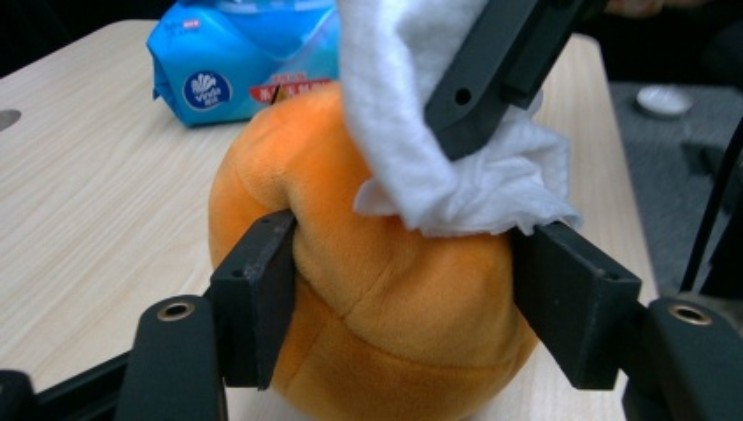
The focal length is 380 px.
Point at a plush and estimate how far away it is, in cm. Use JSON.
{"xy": [410, 339], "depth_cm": 7.7}
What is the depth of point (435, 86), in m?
0.064
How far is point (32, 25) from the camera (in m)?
1.258
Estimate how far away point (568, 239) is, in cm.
7.6
